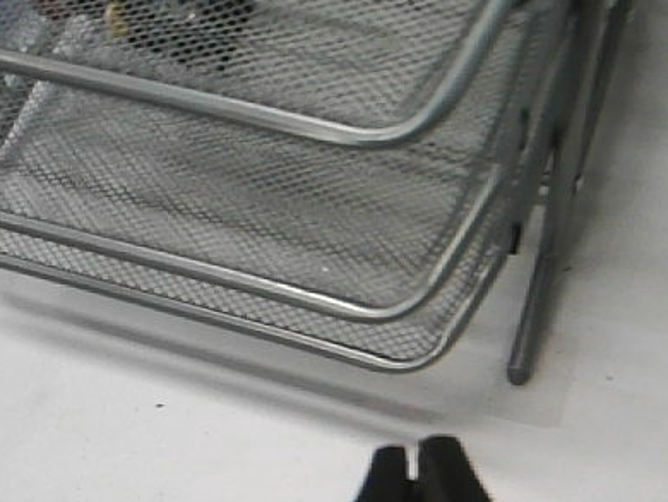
Prompt: Let me know the depth of the surface at column 14, row 360. (in mm)
Response: 392mm

Prompt: What's the as-the-crow-flies distance from the surface at column 185, row 204 to the surface at column 211, row 115 in mm?
Response: 185mm

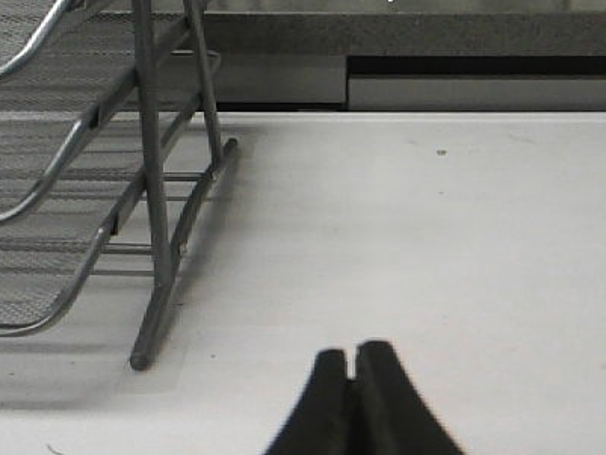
Prompt: Let me know the depth of the surface at column 443, row 47. (in mm)
Response: 652mm

Prompt: What's the as-the-crow-flies distance from the surface at column 443, row 47 to the surface at column 540, row 316 in mm?
Response: 315mm

